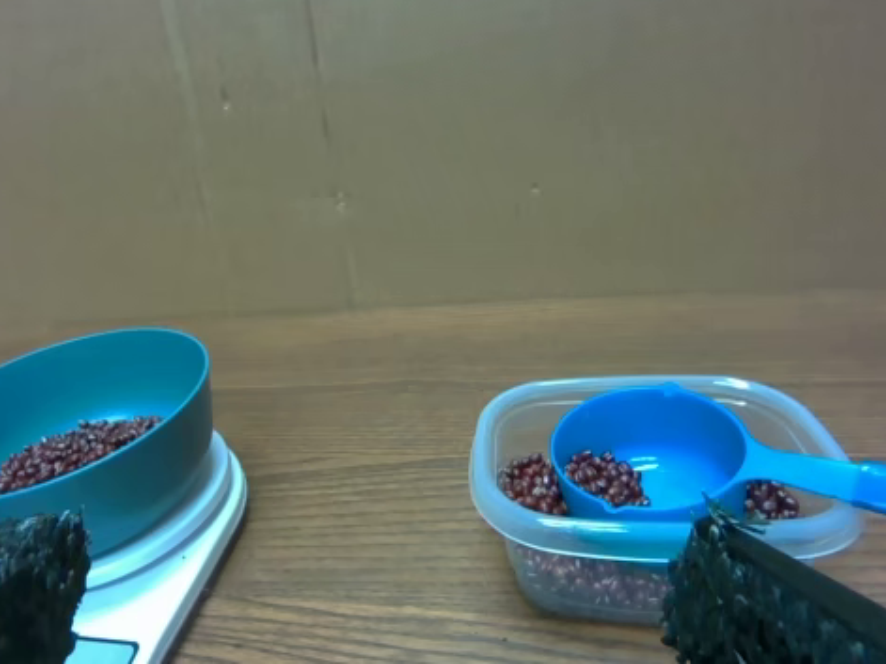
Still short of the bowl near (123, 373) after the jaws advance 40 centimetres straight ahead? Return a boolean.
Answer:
False
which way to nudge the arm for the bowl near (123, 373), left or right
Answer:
left
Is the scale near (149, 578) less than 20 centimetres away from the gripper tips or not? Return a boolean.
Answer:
False
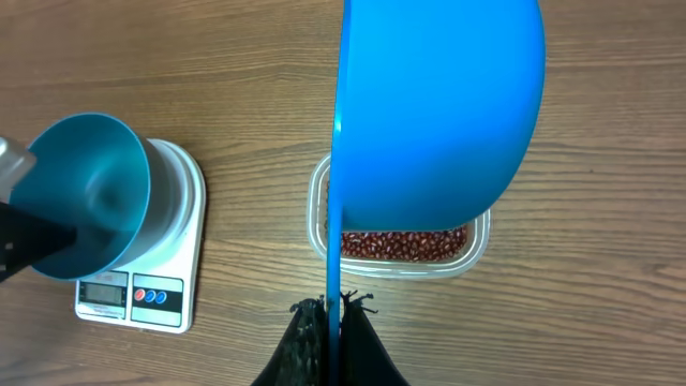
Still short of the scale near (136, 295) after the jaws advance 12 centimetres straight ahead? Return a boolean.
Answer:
True
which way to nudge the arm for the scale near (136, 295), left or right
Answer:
left
